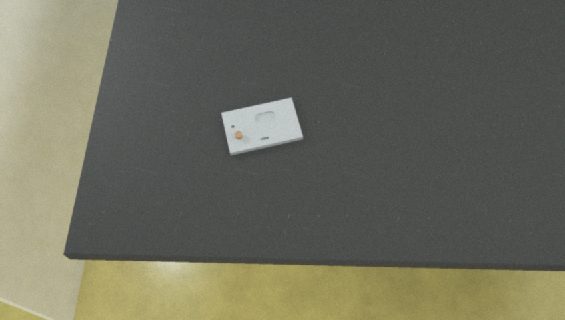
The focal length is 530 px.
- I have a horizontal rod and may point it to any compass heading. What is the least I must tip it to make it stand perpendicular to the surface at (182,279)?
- 90°
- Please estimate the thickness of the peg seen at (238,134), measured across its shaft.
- 0.012m
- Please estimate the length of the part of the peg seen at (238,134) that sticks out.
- 0.007m
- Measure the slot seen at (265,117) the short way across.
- 0.018m
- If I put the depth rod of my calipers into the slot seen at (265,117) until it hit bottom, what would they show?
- 0.003m
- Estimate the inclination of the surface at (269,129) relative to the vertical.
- 90°
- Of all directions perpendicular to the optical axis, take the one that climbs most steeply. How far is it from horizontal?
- 26°
